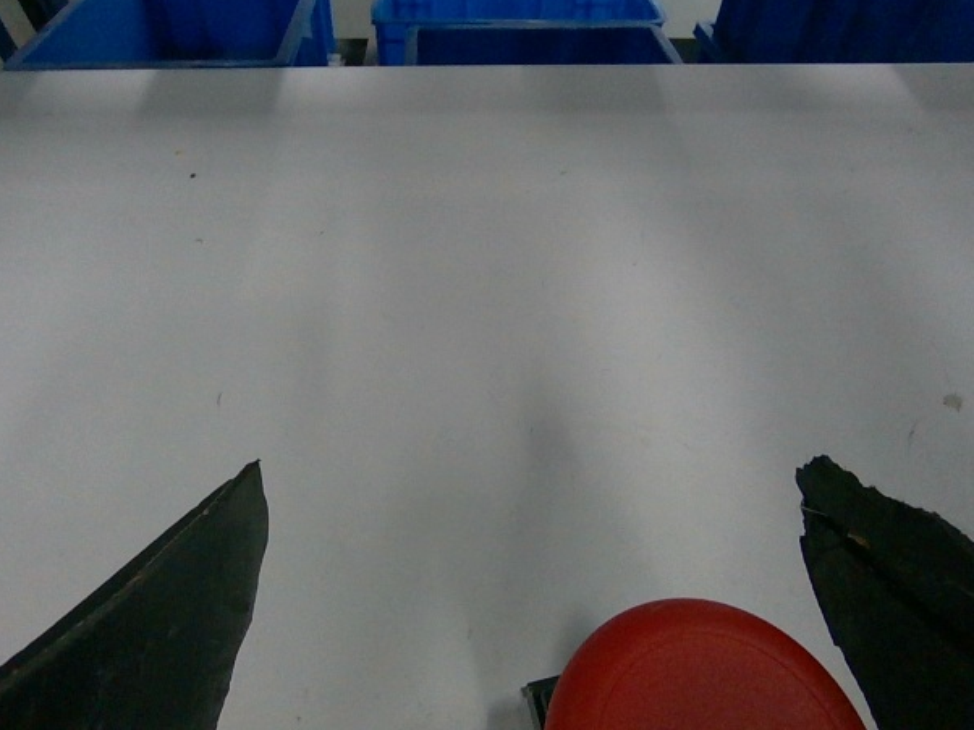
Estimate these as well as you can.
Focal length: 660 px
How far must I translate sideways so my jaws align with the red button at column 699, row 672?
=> 23 mm right.
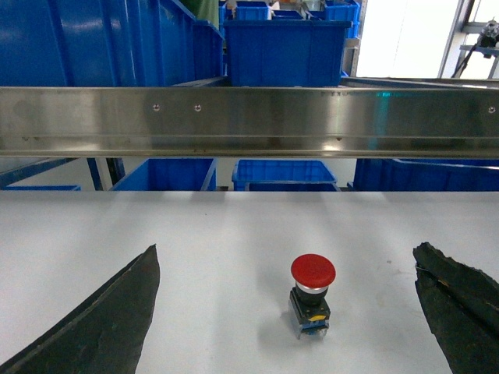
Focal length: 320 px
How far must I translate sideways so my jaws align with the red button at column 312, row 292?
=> 39 mm right.
